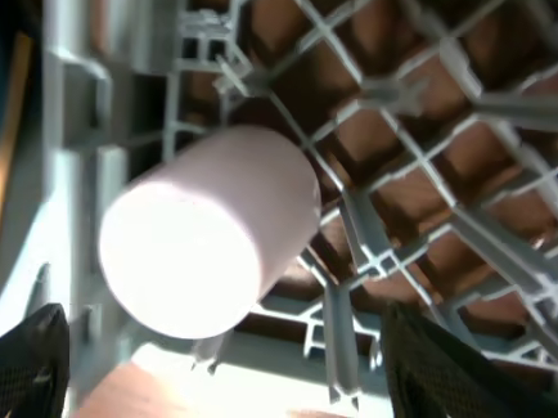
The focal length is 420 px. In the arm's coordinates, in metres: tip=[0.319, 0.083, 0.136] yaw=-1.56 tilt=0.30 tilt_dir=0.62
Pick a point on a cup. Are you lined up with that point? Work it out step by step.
Cup: at (210, 225)
Spot straight below the gripper: (250, 278)
Error right in the image ≈ -0.012 m
Error up in the image ≈ 0.016 m
Image right, in the arm's axes = (cos(yaw), sin(yaw)) = (cos(-1.56), sin(-1.56)) = (0.011, -1.000)
Image up, in the arm's axes = (-sin(yaw), cos(yaw)) = (1.000, 0.011)
Move = error right × image right + error up × image up = -0.012 × (0.011, -1.000) + 0.016 × (1.000, 0.011) = (0.016, 0.012) m
Target = tip + move = (0.319, 0.083) + (0.016, 0.012) = (0.335, 0.095) m
Length of the move = √(0.016² + 0.012²) = 0.02000 m
Lined up (within 0.02 m)? 0.02000 ≥ 0.02, so no
